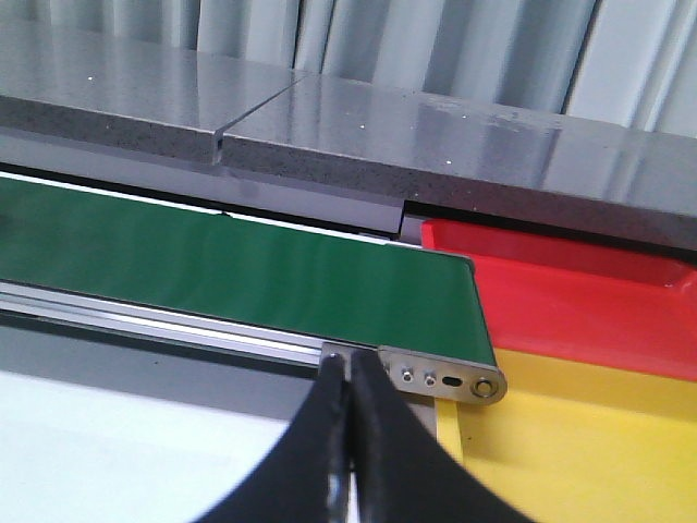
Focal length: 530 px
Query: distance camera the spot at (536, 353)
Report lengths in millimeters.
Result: The camera is 410 mm from the spot at (536, 353).
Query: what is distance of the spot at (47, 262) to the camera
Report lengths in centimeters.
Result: I'd say 37 cm.
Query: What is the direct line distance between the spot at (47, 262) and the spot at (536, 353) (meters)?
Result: It's about 0.36 m.
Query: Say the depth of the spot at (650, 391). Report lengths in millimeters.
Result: The spot at (650, 391) sits about 403 mm away.
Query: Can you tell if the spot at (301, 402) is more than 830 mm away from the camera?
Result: no
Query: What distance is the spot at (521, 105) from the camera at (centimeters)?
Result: The camera is 115 cm from the spot at (521, 105).
